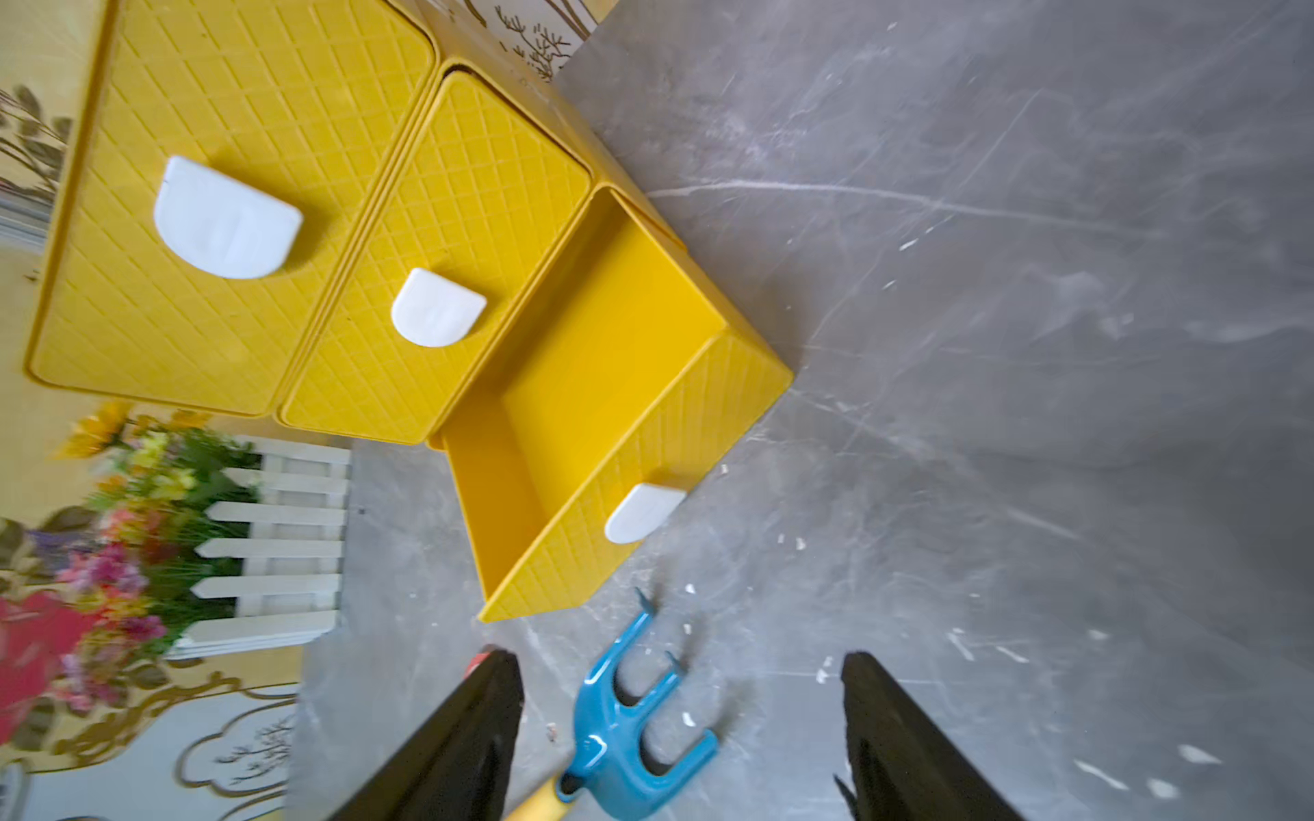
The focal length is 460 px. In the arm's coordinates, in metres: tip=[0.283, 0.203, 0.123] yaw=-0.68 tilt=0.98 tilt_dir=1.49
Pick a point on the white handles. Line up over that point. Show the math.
White handles: pixel (224, 219)
Spot straight below the gripper: (867, 623)
Gap right in the picture ≈ -0.139 m
Gap up in the picture ≈ 0.126 m
Picture right, in the arm's axes = (cos(yaw), sin(yaw)) = (cos(-0.68), sin(-0.68)) = (0.778, -0.629)
Picture up, in the arm's axes = (-sin(yaw), cos(yaw)) = (0.629, 0.778)
Move = gap right × picture right + gap up × picture up = -0.139 × (0.778, -0.629) + 0.126 × (0.629, 0.778) = (-0.029, 0.185) m
Target = tip + move = (0.283, 0.203) + (-0.029, 0.185) = (0.254, 0.388) m
Length of the move = √((-0.029)² + 0.185²) = 0.187 m
Lined up already (within 0.02 m)? 0.187 ≥ 0.02, so no
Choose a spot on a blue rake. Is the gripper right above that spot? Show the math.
Blue rake: pixel (632, 740)
Spot straight below the gripper: (867, 623)
Gap right in the picture ≈ -0.117 m
Gap up in the picture ≈ -0.060 m
Picture right, in the arm's axes = (cos(yaw), sin(yaw)) = (cos(-0.68), sin(-0.68)) = (0.778, -0.629)
Picture up, in the arm's axes = (-sin(yaw), cos(yaw)) = (0.629, 0.778)
Move = gap right × picture right + gap up × picture up = -0.117 × (0.778, -0.629) + (-0.060) × (0.629, 0.778) = (-0.129, 0.027) m
Target = tip + move = (0.283, 0.203) + (-0.129, 0.027) = (0.154, 0.230) m
Length of the move = √((-0.129)² + 0.027²) = 0.132 m
Lined up (within 0.02 m)? 0.132 ≥ 0.02, so no
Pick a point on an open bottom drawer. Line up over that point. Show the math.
Open bottom drawer: pixel (604, 369)
Spot straight below the gripper: (867, 623)
Gap right in the picture ≈ -0.151 m
Gap up in the picture ≈ 0.134 m
Picture right, in the arm's axes = (cos(yaw), sin(yaw)) = (cos(-0.68), sin(-0.68)) = (0.778, -0.629)
Picture up, in the arm's axes = (-sin(yaw), cos(yaw)) = (0.629, 0.778)
Move = gap right × picture right + gap up × picture up = -0.151 × (0.778, -0.629) + 0.134 × (0.629, 0.778) = (-0.033, 0.199) m
Target = tip + move = (0.283, 0.203) + (-0.033, 0.199) = (0.250, 0.402) m
Length of the move = √((-0.033)² + 0.199²) = 0.202 m
Lined up already (within 0.02 m)? 0.202 ≥ 0.02, so no
